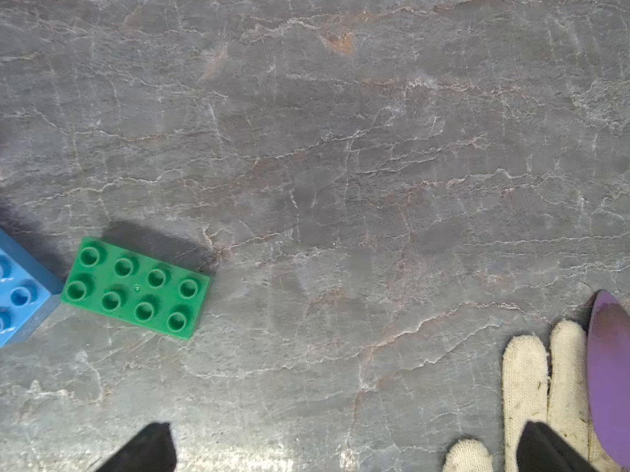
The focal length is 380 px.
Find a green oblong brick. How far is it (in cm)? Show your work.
Position in the image: (135, 289)
Edges: (72, 267), (201, 310)
Size in the image = √((201 − 72)² + (310 − 267)²) = 136 px
Actual size ≈ 6.5 cm
Distance from the camera = focal length × actual size ÷ size in the image = 380 × 6.5 ÷ 136 = 18.2 cm
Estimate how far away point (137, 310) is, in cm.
19.0
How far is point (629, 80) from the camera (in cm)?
28.3
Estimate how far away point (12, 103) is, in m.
0.204
